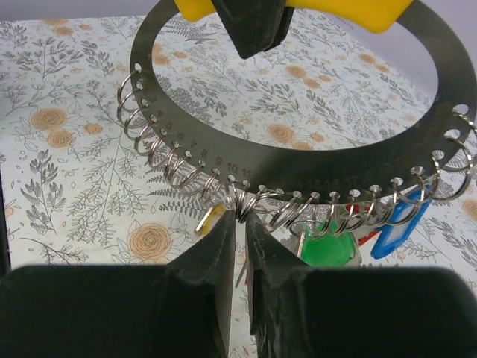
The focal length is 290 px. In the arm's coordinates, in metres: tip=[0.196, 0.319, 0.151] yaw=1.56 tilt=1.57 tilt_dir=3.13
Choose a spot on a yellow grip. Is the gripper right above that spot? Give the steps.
Yellow grip: at (358, 11)
Going straight down, the gripper lands at: (239, 218)
Gap right in the image: about 0.021 m
Gap up in the image: about 0.015 m
Image right, in the arm's axes = (cos(yaw), sin(yaw)) = (cos(1.56), sin(1.56)) = (0.011, 1.000)
Image up, in the arm's axes = (-sin(yaw), cos(yaw)) = (-1.000, 0.011)
Move = gap right * image right + gap up * image up = 0.021 * (0.011, 1.000) + 0.015 * (-1.000, 0.011) = (-0.015, 0.021) m
Goal = tip + move = (0.196, 0.319) + (-0.015, 0.021) = (0.181, 0.340) m
Distance to move = sqrt((-0.015)^2 + 0.021^2) = 0.026 m
Lined up (within 0.02 m)? 0.026 >= 0.02, so no
